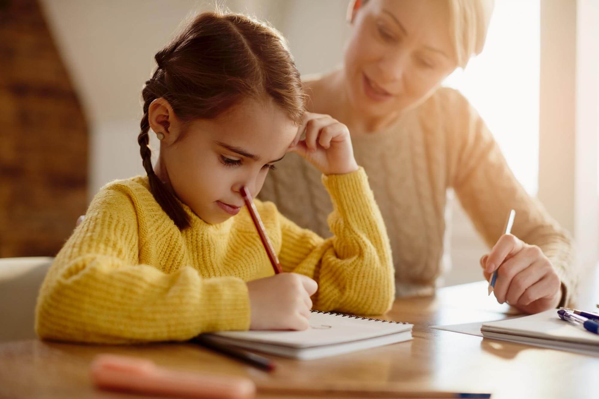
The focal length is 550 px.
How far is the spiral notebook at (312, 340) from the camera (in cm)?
65.2
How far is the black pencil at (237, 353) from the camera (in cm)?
57.0
